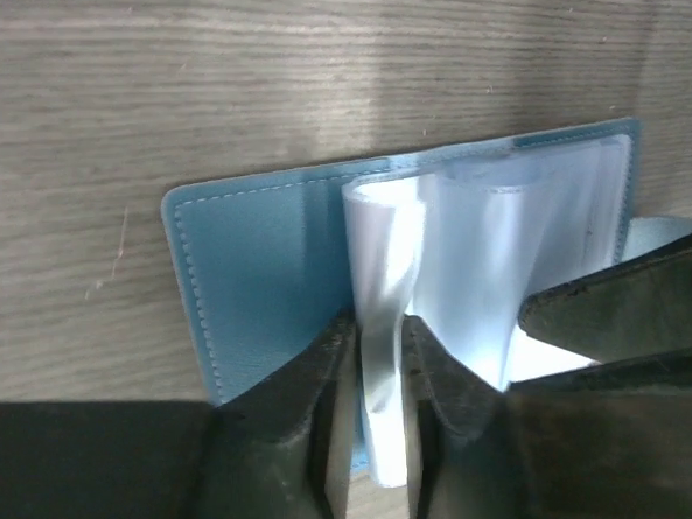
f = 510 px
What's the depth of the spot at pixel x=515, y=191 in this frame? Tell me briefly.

It's roughly 14.6 cm from the lens.

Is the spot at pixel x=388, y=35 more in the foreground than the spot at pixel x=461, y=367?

No

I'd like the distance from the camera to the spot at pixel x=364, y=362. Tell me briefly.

The spot at pixel x=364, y=362 sits about 14.8 cm away.

